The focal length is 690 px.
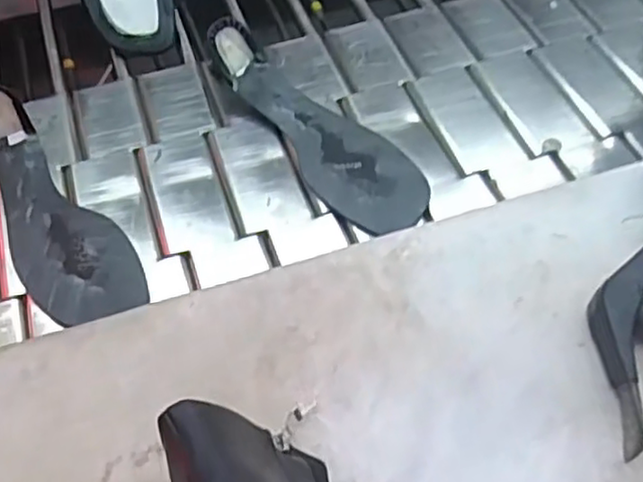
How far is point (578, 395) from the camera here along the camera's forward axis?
1.356 ft

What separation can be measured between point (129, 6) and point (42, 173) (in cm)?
20.1

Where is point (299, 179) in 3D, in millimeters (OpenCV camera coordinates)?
(-20, -51, 585)

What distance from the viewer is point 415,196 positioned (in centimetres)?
56.6

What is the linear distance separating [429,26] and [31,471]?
55.5 cm

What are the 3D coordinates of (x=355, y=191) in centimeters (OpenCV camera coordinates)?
(2.7, -3.9, 56.8)

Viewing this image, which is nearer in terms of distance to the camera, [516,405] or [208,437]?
[208,437]

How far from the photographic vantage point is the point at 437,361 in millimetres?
422

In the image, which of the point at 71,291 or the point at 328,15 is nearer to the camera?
the point at 71,291

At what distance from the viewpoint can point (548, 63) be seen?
0.69 meters

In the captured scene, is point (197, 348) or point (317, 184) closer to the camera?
point (197, 348)

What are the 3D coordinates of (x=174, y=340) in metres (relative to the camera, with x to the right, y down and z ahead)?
(-0.093, 0.063, 0.426)

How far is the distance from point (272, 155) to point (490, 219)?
201mm

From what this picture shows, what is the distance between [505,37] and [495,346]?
1.270 feet

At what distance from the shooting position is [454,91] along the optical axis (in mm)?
655

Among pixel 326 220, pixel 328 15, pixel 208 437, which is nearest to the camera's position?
pixel 208 437

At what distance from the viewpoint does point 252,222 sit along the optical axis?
1.823ft

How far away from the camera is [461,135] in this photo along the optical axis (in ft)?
2.05

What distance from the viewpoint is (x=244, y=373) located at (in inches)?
16.32

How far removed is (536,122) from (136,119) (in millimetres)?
357

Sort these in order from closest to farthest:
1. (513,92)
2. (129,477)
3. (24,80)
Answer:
(129,477) < (513,92) < (24,80)

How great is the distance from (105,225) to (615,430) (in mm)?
383

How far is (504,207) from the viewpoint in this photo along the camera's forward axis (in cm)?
49.9
